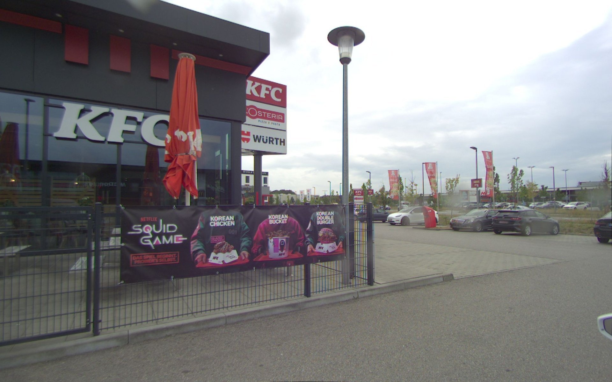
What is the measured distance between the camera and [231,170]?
1081 centimetres

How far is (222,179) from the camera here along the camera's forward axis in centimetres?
6245

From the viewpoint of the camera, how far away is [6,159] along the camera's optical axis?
10.7 m

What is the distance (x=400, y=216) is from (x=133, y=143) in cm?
2186

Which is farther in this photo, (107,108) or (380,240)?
(380,240)

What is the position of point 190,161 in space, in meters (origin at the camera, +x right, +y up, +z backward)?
(-2.34, 0.60, -6.24)

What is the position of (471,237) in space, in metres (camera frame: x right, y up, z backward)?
(7.16, -1.88, -13.77)

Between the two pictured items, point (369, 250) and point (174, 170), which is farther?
point (369, 250)

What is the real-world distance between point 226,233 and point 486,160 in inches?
1192

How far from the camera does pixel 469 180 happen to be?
24436 millimetres

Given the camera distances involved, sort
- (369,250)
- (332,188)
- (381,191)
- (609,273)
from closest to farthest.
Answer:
(609,273), (369,250), (381,191), (332,188)

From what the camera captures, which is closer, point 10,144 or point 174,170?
point 174,170

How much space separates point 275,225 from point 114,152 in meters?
7.25

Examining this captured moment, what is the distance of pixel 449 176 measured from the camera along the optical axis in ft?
106

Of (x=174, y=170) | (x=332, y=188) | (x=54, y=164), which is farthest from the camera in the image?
(x=332, y=188)

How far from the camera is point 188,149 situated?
20.3 ft

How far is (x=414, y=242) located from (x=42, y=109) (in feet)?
39.5

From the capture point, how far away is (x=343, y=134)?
5.25 meters

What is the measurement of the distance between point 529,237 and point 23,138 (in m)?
22.3

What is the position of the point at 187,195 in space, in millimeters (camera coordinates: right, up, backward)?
(-2419, -41, -6263)

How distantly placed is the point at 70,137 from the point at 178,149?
15.3 ft

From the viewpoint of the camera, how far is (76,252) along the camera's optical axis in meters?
8.23

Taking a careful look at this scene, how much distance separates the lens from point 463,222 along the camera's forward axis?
19.8 meters
